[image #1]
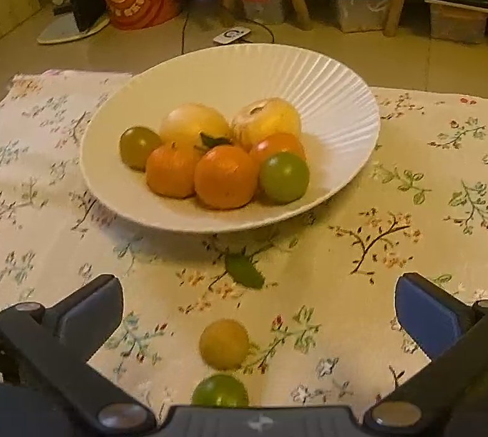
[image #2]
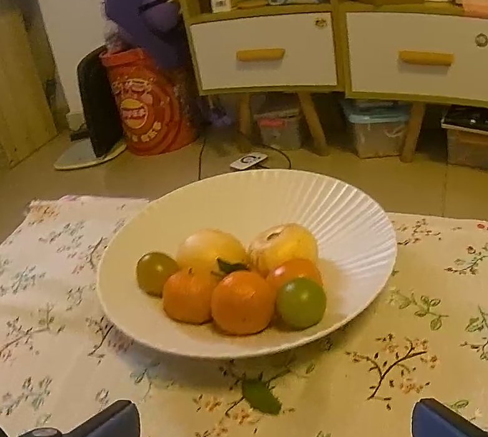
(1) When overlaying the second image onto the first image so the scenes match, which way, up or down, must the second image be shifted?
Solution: up
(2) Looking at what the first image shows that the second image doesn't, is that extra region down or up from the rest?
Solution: down
